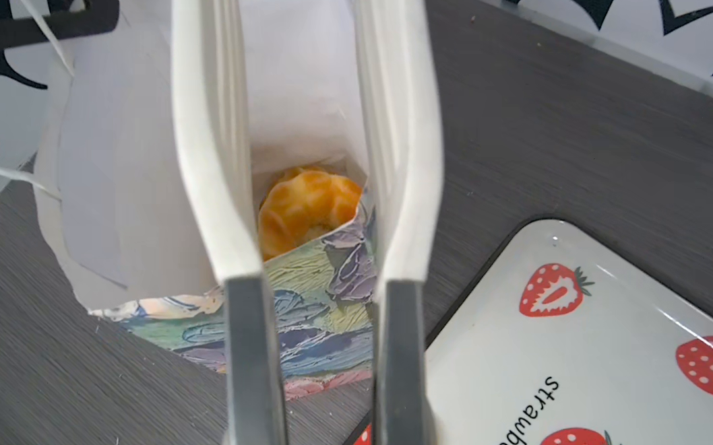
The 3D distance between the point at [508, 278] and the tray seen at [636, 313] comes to 11.1 cm.
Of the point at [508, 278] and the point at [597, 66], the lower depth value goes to the point at [508, 278].
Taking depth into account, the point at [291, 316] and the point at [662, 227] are 38.1 cm apart.
